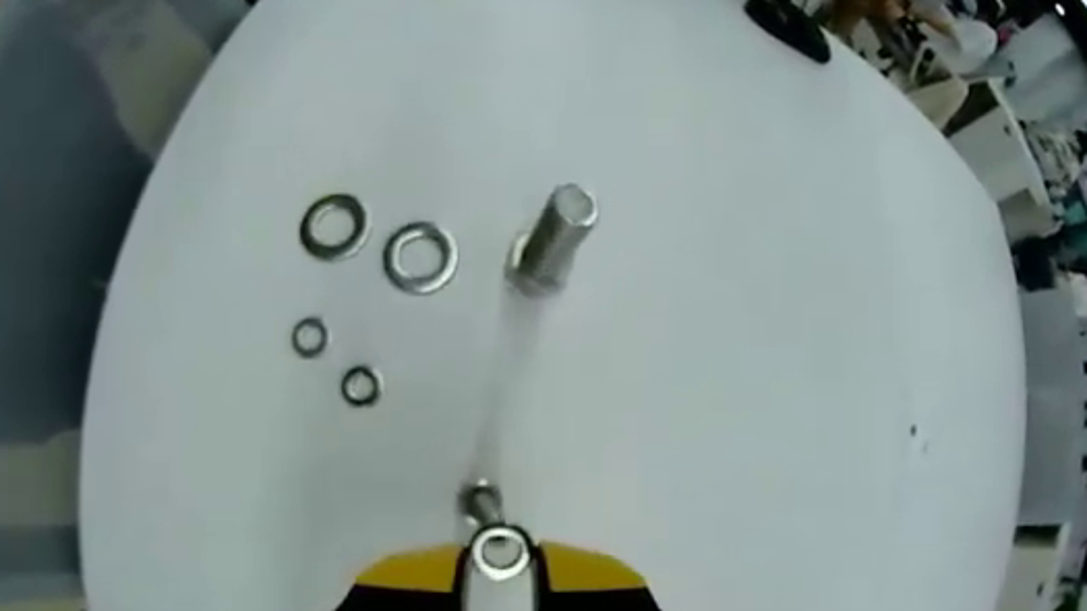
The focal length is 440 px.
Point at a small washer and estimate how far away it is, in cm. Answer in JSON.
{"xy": [404, 280], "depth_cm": 20.0}
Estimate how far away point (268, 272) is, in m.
0.194
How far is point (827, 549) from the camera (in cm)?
20.9
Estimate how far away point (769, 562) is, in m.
0.203
